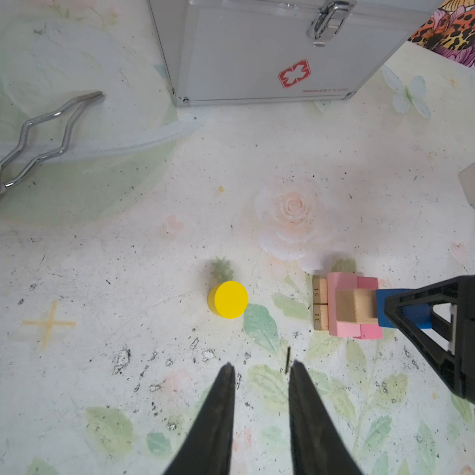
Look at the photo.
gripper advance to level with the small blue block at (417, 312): 4 inches
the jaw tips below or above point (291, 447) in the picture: Above
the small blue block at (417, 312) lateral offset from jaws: Right 5 inches
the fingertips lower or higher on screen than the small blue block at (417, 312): Lower
